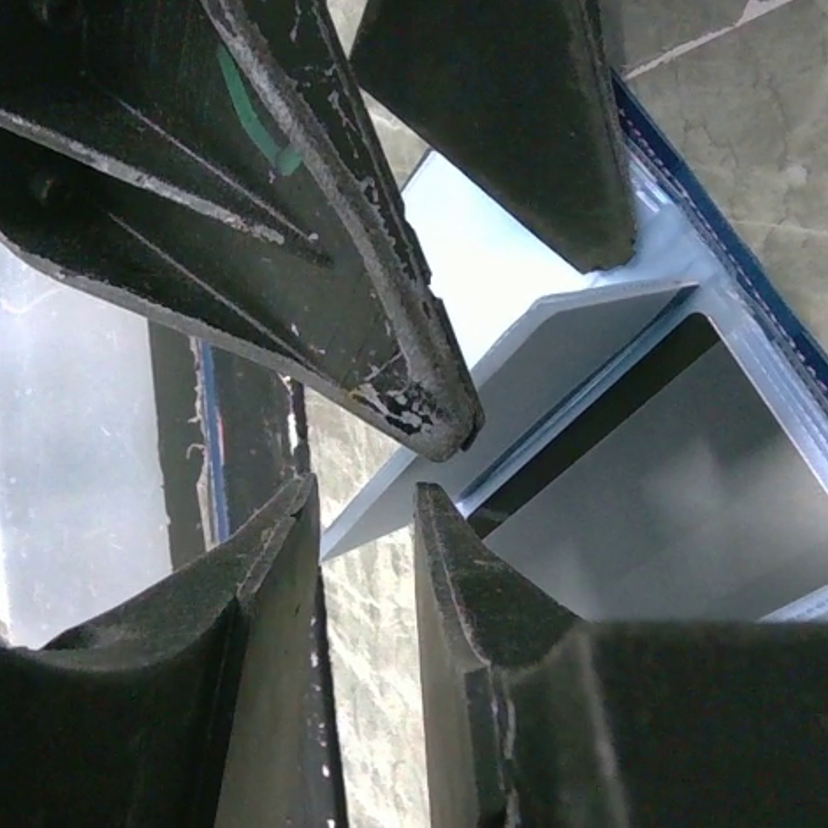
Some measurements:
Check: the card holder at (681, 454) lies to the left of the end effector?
No.
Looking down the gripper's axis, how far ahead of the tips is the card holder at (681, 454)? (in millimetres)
Roughly 11 millimetres.
